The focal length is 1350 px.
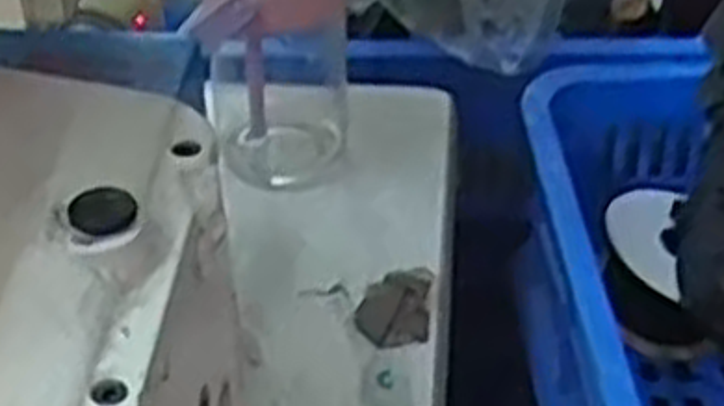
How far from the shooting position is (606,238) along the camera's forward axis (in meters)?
0.886

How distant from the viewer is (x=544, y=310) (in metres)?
0.873

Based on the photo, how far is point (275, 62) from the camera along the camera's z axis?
827 mm

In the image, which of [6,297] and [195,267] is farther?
[195,267]

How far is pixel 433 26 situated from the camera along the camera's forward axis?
3.060ft

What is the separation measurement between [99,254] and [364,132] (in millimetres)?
421

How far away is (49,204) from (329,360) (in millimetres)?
271

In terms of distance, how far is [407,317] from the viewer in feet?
2.346

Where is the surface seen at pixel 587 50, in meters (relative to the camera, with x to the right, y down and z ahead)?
(0.143, -0.097, 0.886)

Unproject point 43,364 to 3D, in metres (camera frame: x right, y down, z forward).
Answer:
(-0.099, 0.050, 0.412)

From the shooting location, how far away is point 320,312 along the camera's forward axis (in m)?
0.734

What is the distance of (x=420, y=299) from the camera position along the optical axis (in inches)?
28.43

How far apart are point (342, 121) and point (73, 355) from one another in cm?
45.2

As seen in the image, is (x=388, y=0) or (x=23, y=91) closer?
(x=23, y=91)

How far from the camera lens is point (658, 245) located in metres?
0.881

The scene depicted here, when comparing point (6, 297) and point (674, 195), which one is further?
point (674, 195)

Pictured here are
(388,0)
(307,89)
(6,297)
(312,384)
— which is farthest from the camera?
(388,0)

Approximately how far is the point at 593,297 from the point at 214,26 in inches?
10.07

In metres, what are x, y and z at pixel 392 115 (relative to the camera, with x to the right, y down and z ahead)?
(0.019, -0.055, 0.868)

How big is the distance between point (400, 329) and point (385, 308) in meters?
0.016

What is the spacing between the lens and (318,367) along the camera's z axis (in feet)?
2.279

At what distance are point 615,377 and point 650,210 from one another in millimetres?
248

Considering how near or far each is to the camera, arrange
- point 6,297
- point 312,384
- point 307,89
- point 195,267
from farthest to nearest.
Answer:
point 307,89, point 312,384, point 195,267, point 6,297
